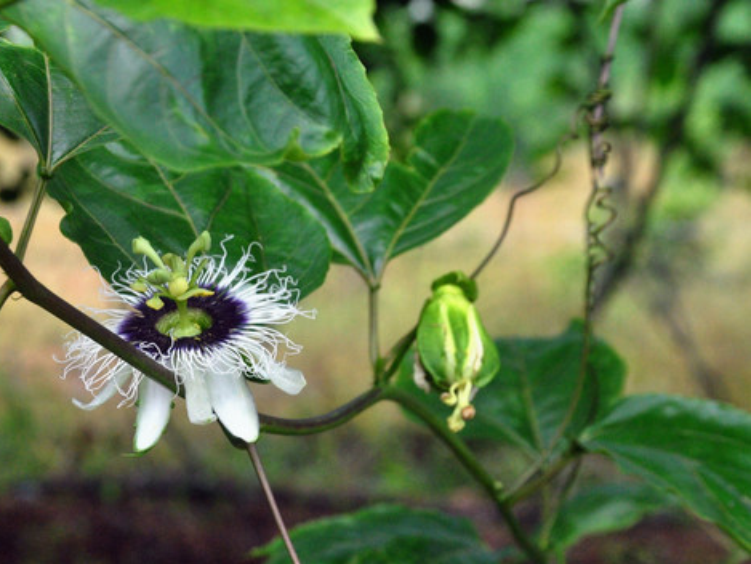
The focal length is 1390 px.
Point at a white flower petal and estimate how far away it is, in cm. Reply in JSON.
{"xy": [234, 404], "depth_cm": 33.4}
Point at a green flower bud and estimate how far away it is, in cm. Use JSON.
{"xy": [455, 345], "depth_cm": 35.3}
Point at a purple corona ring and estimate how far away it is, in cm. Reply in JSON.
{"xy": [191, 338], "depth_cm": 35.6}
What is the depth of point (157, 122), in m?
0.267
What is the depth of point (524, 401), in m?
0.512
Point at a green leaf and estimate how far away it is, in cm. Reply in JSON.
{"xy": [183, 213], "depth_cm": 35.7}
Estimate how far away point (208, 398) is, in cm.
33.7
